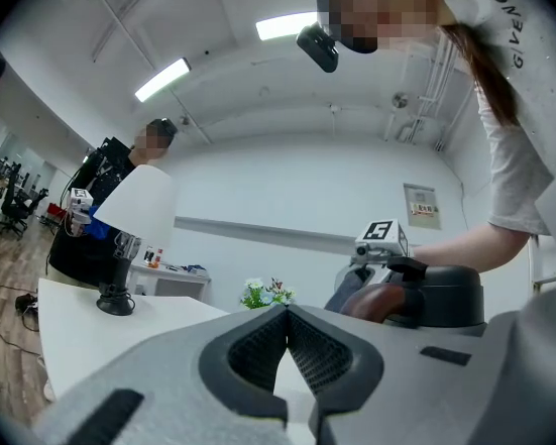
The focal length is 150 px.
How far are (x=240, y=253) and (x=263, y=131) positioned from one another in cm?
202.7

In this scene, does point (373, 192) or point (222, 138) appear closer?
point (373, 192)

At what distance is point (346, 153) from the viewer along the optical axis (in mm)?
1888

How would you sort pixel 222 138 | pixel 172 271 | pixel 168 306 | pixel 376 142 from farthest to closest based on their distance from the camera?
pixel 222 138 > pixel 376 142 > pixel 172 271 > pixel 168 306

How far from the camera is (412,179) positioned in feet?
5.004

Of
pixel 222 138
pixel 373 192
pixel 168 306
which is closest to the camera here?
pixel 168 306

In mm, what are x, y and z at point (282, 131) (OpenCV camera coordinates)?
(58, -1507, 2329)

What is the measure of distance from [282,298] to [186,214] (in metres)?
2.326

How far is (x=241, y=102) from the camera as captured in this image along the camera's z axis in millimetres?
2123

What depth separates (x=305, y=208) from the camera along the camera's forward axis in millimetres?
1723

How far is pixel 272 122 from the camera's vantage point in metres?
2.211

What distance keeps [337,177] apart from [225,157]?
184.4 centimetres

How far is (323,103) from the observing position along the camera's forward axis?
70.10 inches

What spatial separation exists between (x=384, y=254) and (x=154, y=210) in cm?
48.6

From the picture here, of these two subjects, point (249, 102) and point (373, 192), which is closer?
point (373, 192)

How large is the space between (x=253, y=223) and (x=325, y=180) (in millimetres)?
1026

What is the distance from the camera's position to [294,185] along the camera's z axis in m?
1.882

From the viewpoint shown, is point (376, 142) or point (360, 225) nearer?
point (360, 225)

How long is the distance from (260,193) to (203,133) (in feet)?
6.038

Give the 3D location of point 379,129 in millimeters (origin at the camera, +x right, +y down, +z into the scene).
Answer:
(1483, -1397, 1804)

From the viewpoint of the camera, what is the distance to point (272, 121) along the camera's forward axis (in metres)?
2.197

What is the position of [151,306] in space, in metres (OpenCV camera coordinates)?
(-0.412, 0.264, 0.372)

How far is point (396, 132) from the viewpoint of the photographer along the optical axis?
1.740m
